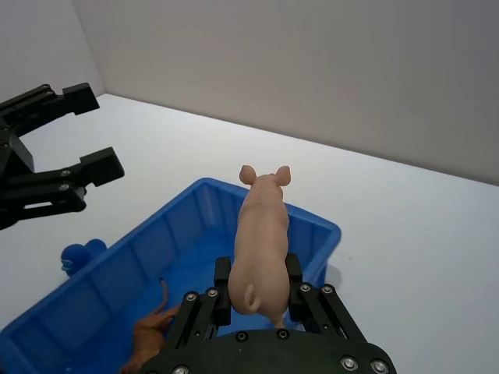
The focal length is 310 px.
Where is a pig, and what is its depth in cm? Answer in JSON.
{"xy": [259, 280], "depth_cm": 14.6}
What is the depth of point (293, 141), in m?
0.549
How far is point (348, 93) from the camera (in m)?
0.468
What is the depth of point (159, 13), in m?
0.591
